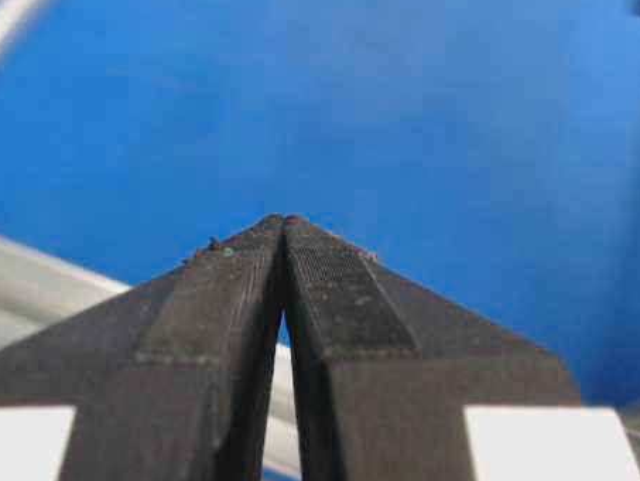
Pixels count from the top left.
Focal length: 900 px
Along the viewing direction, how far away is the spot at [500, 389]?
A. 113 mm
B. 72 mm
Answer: B
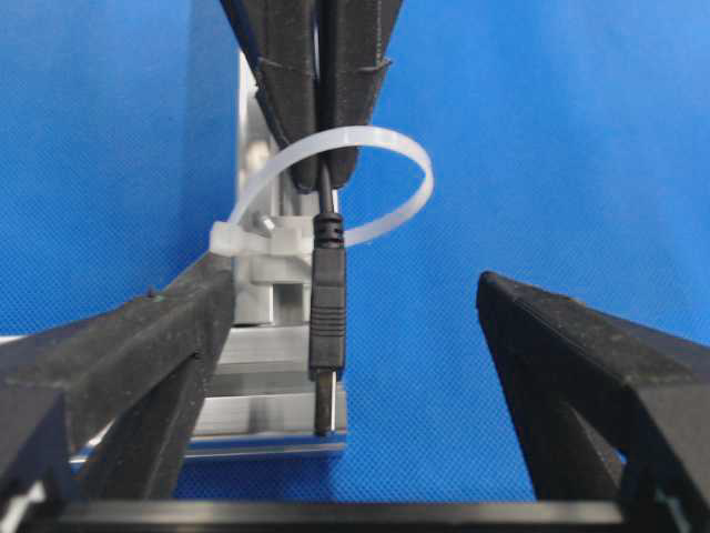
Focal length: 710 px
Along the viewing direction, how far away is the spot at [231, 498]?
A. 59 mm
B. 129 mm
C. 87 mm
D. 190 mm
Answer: D
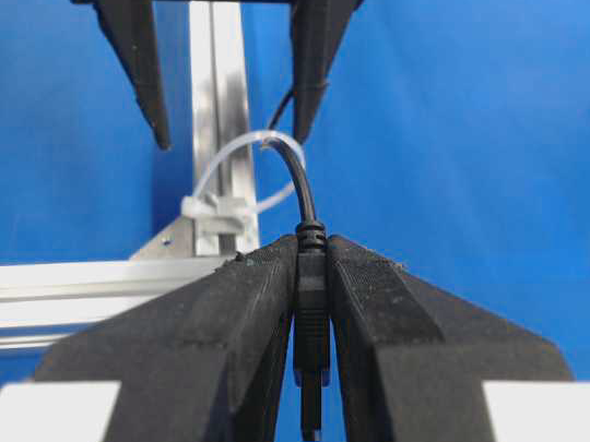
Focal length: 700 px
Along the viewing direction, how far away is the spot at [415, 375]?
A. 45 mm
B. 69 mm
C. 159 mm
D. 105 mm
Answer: B
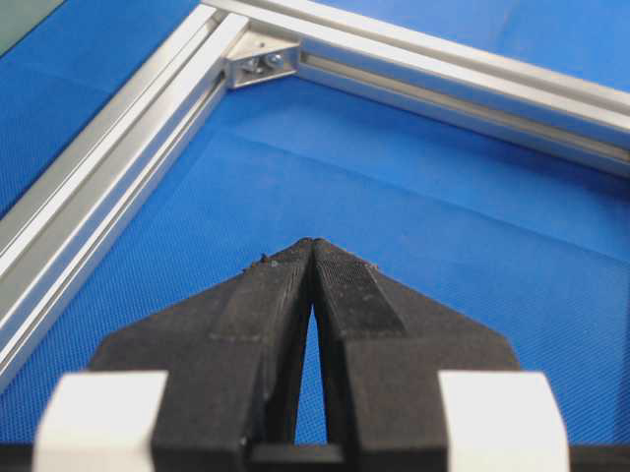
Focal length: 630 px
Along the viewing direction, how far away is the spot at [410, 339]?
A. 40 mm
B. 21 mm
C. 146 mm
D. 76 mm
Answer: D
